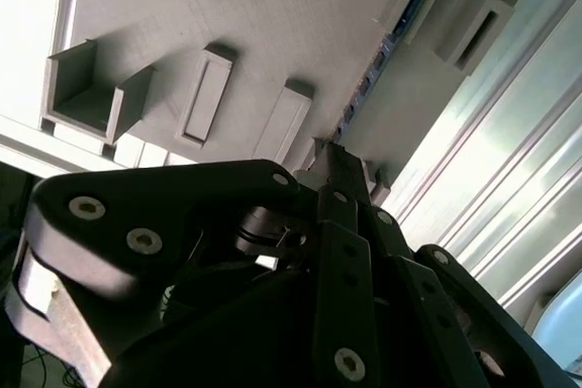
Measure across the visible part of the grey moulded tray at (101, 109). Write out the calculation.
True span: about 5.2 cm
Edge pixels: (45, 69), (142, 109)
Apparent span = sqrt((142 - 45)^2 + (109 - 69)^2) = 105 px
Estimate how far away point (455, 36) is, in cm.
19.9
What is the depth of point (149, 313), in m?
0.073
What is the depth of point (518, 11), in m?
0.211
